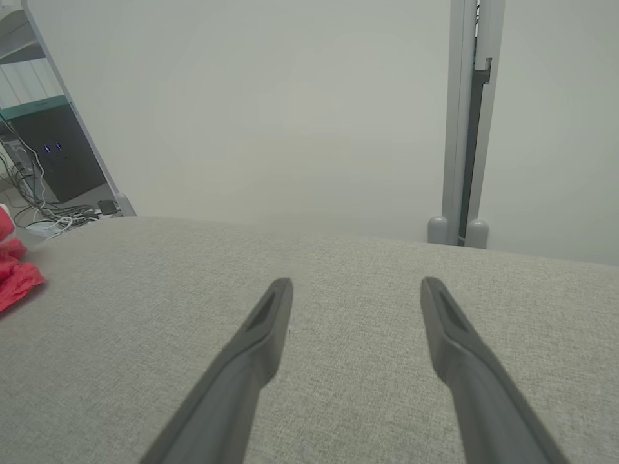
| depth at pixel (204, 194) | 913 mm |
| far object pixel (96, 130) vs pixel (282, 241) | Pixel (96, 130) |
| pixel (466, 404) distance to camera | 63 mm |
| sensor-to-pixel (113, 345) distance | 246 mm |
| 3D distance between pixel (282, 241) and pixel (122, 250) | 199 mm |
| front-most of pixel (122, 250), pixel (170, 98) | Pixel (122, 250) |
